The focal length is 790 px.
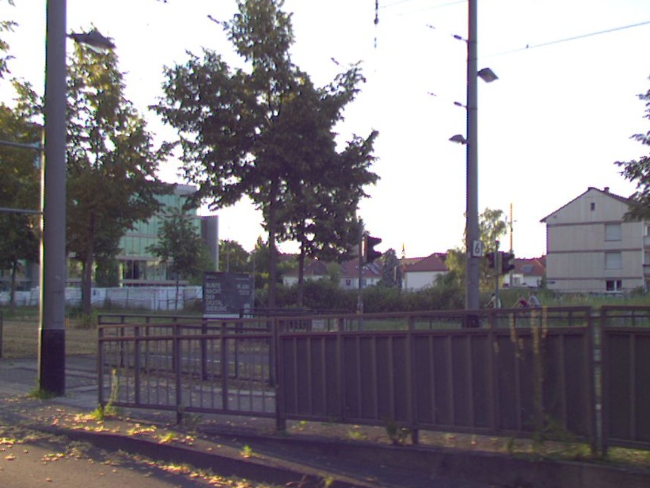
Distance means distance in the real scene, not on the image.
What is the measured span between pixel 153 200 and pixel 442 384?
26176 mm

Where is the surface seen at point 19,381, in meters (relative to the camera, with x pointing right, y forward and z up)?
(-4.86, 12.45, -2.13)

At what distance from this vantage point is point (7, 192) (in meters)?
37.0

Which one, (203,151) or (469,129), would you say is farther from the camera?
(203,151)

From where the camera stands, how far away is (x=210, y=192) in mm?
23553

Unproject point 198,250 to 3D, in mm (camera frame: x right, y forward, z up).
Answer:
(-7290, 45332, -370)

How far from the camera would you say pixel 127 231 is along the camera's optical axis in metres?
28.8

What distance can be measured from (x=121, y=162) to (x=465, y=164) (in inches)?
548

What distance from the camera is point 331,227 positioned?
36.2 m

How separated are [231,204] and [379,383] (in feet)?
60.8

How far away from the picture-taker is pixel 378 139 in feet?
74.7

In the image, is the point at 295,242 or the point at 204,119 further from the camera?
the point at 295,242

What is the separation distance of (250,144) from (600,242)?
65083 millimetres

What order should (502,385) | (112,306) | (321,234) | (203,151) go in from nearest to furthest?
1. (502,385)
2. (203,151)
3. (321,234)
4. (112,306)

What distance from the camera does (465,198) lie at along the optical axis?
62.3ft

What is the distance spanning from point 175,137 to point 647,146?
52.4ft

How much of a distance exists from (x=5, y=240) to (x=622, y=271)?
57.2m

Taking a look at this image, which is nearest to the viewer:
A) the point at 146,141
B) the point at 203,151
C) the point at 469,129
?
the point at 469,129

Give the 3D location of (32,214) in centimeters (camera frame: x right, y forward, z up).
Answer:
(-387, 1042, 38)

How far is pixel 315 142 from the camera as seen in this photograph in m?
22.6

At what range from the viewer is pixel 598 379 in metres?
5.01

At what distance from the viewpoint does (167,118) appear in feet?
76.2

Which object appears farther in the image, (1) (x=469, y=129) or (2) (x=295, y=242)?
(2) (x=295, y=242)
